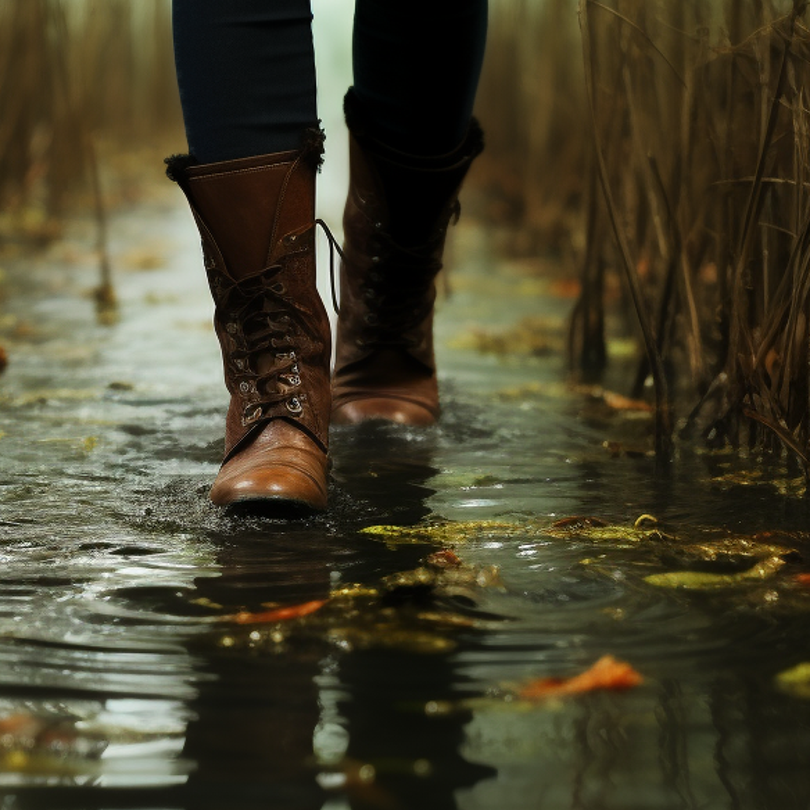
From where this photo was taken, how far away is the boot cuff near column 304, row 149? 1.82 m
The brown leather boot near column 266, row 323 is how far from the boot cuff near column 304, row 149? 0.13 m
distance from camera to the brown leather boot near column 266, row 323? 1.84 m
